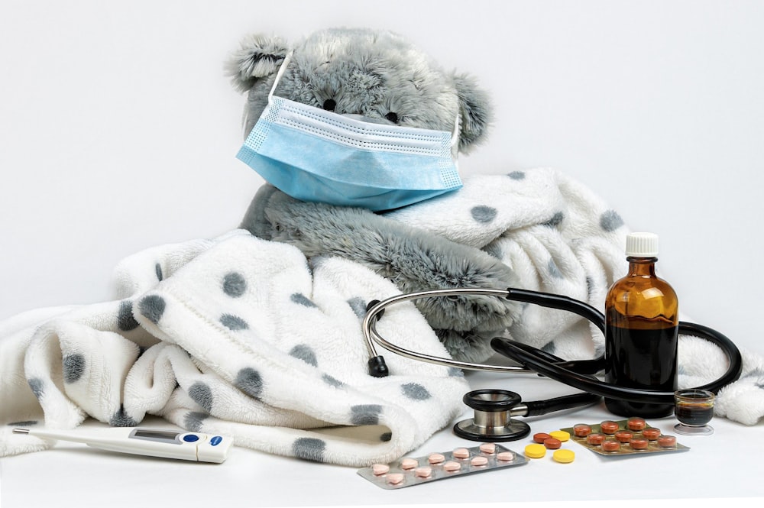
### Tell me how wide the digital thermometer is.
(A) 17 mm
(B) 28 mm
A

### Tell me how wide the gray teddy bear is.
(A) 142 mm
(B) 325 mm
(C) 491 mm
(D) 215 mm
D

### Tell me how wide the amber glass bottle is.
(A) 50 mm
(B) 27 mm
A

### How far back from the lens is the amber glass bottle?
(A) 920 mm
(B) 424 mm
(C) 1995 mm
A

### What's your best estimate of how long the amber glass bottle is?
(A) 129 mm
(B) 279 mm
(C) 189 mm
A

### Compute the norm of the vector from the digital thermometer at <144, 441> to the blue surgical mask at <349, 156>.
(A) 165 mm
(B) 89 mm
(C) 308 mm
C

### Depth of the silver metal tubing at <425, 357> from the viewer?
(A) 954 mm
(B) 445 mm
(C) 651 mm
A

### The blue surgical mask, length end to end?
(A) 96 mm
(B) 53 mm
(C) 314 mm
(D) 174 mm
D

